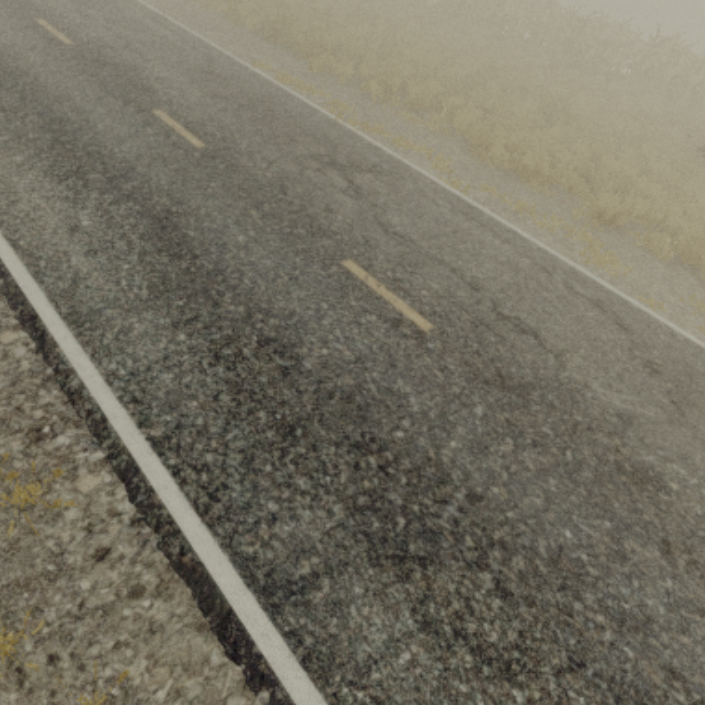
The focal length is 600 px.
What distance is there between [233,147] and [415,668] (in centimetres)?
787

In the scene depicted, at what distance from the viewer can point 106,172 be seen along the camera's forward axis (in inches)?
318

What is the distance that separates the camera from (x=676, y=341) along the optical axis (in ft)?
28.4

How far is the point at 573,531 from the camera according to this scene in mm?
5736

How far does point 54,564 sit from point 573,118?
1520cm

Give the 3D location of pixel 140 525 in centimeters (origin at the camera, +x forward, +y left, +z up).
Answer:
(487, 173, -136)

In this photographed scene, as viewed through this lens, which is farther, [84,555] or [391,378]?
[391,378]

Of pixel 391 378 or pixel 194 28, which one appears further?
pixel 194 28

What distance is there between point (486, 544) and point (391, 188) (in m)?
6.28

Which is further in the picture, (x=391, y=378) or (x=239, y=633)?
(x=391, y=378)

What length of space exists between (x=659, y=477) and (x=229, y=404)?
434 centimetres

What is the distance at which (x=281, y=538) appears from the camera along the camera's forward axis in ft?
16.3

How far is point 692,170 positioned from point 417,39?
29.5ft

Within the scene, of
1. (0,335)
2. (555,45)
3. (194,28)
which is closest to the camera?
(0,335)

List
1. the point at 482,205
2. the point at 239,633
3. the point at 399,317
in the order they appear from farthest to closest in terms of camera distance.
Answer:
the point at 482,205, the point at 399,317, the point at 239,633

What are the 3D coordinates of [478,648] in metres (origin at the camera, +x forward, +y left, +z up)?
(4.79, -0.89, -2.11)

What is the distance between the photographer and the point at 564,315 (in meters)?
8.34

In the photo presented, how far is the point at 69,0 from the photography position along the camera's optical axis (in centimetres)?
1327

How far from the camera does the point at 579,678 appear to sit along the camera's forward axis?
4843 millimetres

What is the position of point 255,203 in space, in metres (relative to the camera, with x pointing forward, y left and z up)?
(8.39, 1.43, 2.20)

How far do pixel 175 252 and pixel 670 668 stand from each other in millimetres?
6150

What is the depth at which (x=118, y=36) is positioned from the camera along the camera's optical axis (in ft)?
40.0

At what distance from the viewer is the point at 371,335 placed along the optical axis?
22.7 ft
